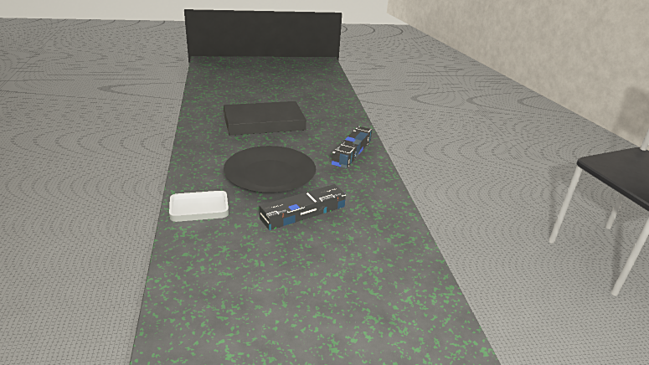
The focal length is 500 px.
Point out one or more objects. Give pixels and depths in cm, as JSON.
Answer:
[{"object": "plate", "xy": [270, 168], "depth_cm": 129.9}, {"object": "tray", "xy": [198, 206], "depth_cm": 114.2}, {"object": "box", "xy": [301, 207], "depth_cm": 110.3}]

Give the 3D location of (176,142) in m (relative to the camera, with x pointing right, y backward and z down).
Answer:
(-0.410, -1.397, -0.110)

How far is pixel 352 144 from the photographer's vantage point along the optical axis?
1.368 meters

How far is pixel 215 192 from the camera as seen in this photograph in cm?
117.3

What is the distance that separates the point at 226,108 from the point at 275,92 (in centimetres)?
26.7

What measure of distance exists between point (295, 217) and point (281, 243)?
79 mm

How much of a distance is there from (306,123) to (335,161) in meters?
0.219

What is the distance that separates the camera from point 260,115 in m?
1.494

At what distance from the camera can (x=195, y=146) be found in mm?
1387

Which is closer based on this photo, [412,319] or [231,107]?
[412,319]

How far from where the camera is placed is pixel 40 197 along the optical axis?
255.8cm

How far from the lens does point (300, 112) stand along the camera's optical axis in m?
1.531

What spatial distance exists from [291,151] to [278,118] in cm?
17.6

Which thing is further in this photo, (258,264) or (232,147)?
(232,147)

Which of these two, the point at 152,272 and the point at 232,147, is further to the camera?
the point at 232,147

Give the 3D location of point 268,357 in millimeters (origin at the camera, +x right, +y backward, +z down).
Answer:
(-90, -805, 280)

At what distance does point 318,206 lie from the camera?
1130 millimetres

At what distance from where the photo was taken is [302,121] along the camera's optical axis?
149.1cm
